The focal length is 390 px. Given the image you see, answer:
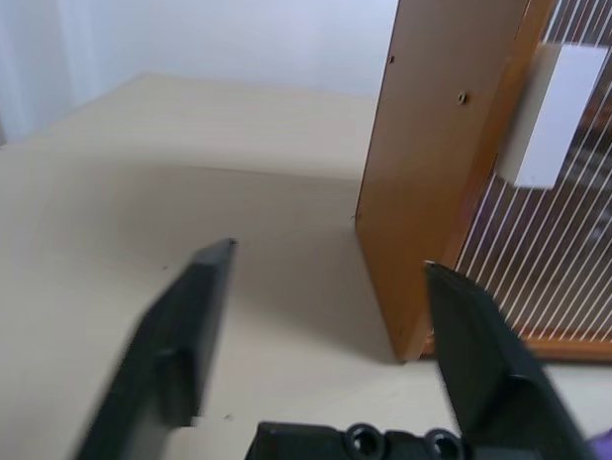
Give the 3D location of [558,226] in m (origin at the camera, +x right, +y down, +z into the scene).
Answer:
(0.114, -0.002, 0.175)

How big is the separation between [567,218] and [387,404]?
117 mm

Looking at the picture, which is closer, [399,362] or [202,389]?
[202,389]

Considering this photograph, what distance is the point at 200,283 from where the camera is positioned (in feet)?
0.267

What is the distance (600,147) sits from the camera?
15.6 cm

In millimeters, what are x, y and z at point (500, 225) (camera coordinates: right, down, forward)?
(86, -2, 171)

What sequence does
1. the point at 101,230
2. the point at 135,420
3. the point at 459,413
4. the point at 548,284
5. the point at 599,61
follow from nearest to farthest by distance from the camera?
the point at 135,420 < the point at 459,413 < the point at 599,61 < the point at 548,284 < the point at 101,230

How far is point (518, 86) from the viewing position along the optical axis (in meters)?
0.138

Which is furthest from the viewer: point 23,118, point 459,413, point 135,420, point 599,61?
point 23,118

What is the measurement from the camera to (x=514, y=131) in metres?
0.145

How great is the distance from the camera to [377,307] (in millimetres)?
234

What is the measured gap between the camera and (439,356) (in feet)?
0.315

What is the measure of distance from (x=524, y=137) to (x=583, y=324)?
0.128 m

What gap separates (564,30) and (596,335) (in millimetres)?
165

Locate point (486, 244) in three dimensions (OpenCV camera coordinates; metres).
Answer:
(0.082, 0.007, 0.175)

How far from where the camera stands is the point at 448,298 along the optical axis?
93 mm

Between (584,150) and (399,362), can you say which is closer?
(584,150)

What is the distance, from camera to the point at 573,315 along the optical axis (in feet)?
0.669

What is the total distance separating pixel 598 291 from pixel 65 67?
2.907 feet

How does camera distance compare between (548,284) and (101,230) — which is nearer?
(548,284)

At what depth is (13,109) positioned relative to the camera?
2.212 ft

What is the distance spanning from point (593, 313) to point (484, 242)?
0.286ft

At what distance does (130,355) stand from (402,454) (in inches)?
1.95
